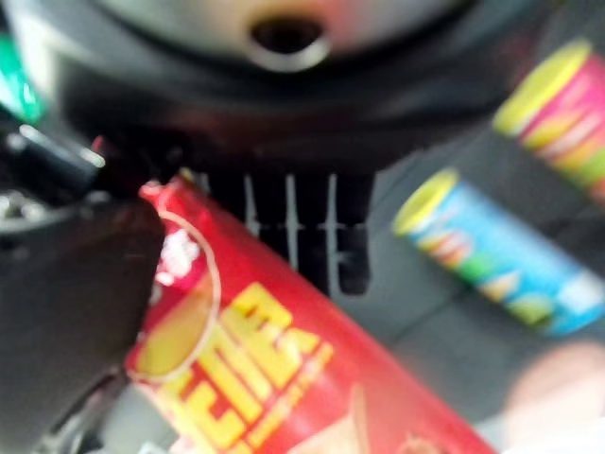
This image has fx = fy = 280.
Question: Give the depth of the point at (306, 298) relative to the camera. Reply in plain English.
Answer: The depth is 83 mm.

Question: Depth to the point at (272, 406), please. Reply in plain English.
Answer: Around 70 mm.

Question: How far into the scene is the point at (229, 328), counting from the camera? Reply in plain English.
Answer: It's roughly 76 mm from the lens.

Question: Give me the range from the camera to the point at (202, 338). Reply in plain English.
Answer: About 77 mm from the camera.

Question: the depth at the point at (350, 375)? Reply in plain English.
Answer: It's 75 mm away.

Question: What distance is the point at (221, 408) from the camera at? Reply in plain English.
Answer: It's roughly 73 mm from the lens.

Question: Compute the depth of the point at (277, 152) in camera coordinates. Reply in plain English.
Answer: It's 70 mm away.

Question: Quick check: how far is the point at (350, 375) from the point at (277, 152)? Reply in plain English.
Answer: 60 mm or so.

